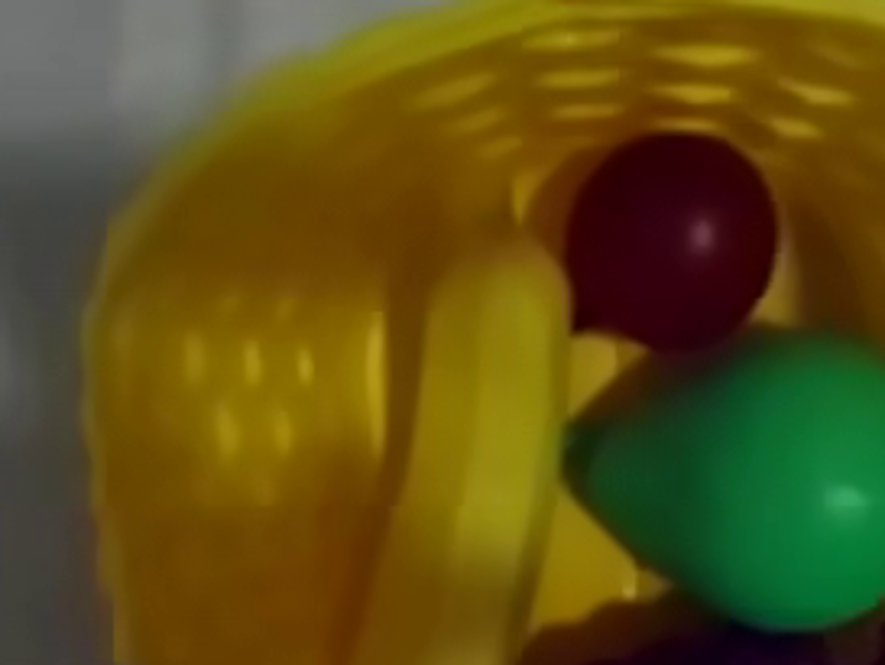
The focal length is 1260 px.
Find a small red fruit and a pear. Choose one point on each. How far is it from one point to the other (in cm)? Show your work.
Small red fruit: at (669, 235), depth ≈ 27.8 cm
Pear: at (773, 478), depth ≈ 25.5 cm
Gap in the image plane ≈ 5.6 cm
Depth gap = 27.8 − 25.5 = 2.3 cm
Distance = √(gap in the image plane² + depth gap²) = √(5.6² + 2.3²) = 6.1 cm
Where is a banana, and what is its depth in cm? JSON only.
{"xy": [452, 540], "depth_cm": 26.6}
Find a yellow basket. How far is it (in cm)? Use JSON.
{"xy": [218, 423], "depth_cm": 26.3}
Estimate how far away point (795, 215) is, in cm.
29.3
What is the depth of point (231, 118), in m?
0.234
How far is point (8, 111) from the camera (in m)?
0.360
